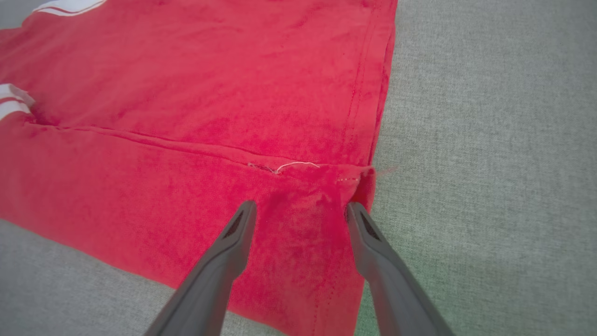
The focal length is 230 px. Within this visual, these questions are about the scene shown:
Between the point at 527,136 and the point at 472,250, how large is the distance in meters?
0.081

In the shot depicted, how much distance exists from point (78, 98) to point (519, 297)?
0.337 meters

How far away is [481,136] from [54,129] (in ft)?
1.023

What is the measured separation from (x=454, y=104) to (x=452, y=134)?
0.075 feet

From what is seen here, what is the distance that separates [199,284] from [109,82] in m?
0.213

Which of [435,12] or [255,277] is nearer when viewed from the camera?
[255,277]

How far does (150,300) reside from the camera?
0.446 feet

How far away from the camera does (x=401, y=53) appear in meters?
0.170

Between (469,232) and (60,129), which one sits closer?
(469,232)

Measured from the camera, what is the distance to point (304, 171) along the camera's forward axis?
13.7cm

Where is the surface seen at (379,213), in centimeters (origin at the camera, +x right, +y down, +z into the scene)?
(4.7, 2.7, 13.2)

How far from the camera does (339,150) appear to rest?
14.1 cm

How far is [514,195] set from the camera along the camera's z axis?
0.125 meters

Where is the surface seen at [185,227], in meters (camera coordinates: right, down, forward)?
(-0.069, 0.037, 0.142)

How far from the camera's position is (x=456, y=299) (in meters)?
0.114

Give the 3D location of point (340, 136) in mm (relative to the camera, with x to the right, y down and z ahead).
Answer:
(27, -19, 144)

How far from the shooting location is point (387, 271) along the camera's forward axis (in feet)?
0.228

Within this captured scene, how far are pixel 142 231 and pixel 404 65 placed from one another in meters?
0.212

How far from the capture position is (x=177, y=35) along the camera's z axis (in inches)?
7.85

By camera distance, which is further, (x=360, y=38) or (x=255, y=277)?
(x=360, y=38)

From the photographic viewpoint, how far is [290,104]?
15.7 cm
